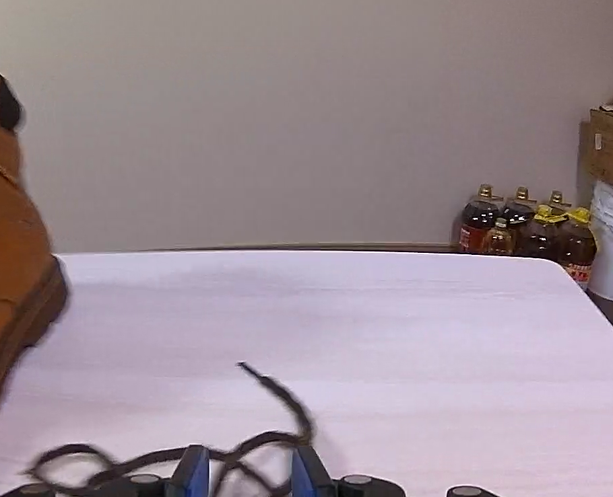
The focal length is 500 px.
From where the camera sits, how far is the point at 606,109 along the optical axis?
5.159ft

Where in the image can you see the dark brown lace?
[245, 477]

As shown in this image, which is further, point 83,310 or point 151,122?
point 151,122

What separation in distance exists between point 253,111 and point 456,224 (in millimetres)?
830

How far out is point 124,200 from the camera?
1.67 metres

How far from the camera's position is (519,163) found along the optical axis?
1.73 metres

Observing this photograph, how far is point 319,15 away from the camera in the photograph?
1.47m

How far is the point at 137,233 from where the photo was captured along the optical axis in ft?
5.66

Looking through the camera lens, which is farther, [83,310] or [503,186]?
[503,186]

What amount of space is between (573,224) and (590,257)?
143mm

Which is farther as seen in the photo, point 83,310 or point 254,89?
point 254,89

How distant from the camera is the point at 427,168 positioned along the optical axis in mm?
1715

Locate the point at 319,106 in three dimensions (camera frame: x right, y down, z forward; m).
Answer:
(0.049, -0.468, 1.600)

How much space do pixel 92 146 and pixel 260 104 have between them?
577mm

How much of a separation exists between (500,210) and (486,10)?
695 mm

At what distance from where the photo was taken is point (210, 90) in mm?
1543

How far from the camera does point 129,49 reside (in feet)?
4.77

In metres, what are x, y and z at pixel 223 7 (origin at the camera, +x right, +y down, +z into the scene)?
(-0.233, -0.768, 1.433)
